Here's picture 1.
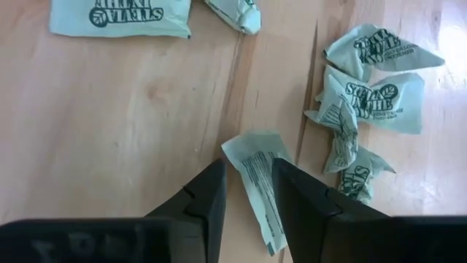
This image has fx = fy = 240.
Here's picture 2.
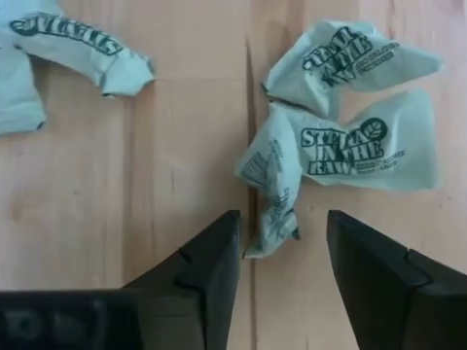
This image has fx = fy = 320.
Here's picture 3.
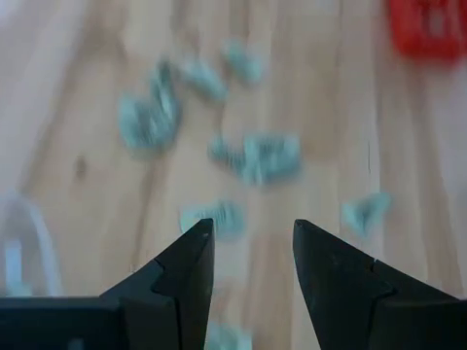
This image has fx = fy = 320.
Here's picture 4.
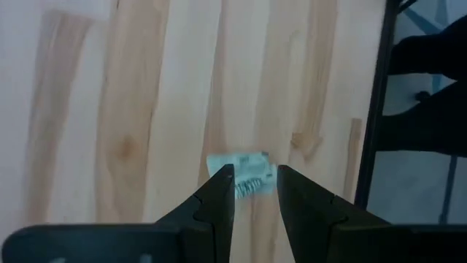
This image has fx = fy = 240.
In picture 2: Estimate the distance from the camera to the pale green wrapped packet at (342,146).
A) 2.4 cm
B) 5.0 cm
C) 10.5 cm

C

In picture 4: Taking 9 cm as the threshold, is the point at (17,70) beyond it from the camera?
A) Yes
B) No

A

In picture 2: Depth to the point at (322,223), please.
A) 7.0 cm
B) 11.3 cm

B

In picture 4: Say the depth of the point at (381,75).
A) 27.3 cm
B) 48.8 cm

A

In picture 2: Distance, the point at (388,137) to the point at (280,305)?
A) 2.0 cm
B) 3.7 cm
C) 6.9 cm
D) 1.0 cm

C

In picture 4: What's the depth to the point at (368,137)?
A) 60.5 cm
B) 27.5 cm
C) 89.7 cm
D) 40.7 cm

B

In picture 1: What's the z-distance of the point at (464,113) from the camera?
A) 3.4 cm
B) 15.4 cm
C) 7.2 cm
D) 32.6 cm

B

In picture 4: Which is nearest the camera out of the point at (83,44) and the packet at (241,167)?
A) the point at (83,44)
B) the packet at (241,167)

A

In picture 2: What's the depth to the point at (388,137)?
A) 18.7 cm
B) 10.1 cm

B

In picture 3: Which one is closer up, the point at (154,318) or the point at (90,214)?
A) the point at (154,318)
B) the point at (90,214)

A

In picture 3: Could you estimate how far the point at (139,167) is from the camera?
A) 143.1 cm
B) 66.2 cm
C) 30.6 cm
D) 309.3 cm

C

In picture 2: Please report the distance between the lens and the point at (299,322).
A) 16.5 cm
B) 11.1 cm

B

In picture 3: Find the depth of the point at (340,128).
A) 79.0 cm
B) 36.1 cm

B

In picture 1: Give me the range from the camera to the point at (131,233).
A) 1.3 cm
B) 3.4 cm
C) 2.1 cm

B

